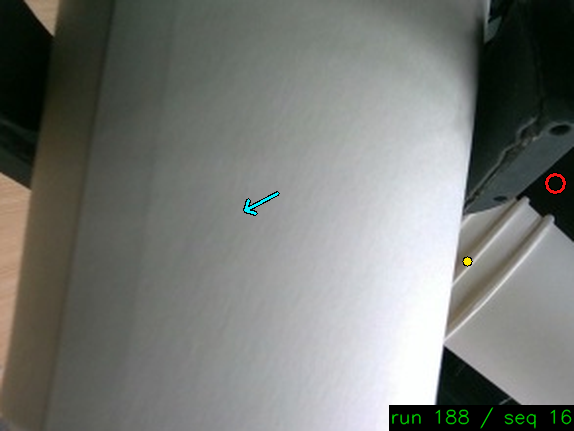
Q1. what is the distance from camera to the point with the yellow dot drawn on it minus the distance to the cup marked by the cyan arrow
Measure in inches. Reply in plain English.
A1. Looks like 5.0 inches.

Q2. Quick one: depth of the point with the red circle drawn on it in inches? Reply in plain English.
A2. Looks like 47.3 inches.

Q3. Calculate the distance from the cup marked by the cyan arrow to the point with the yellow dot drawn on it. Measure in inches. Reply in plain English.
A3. Close to 6.0 inches.

